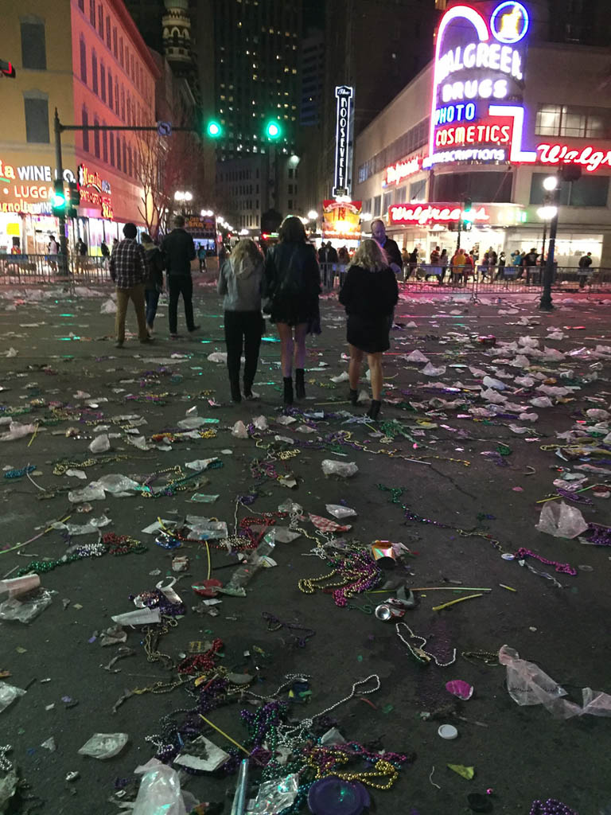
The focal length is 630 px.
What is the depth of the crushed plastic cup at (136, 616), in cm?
303.1
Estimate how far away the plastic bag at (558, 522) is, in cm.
407.0
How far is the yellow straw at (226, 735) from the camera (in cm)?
231.4
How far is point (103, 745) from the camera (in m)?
2.250
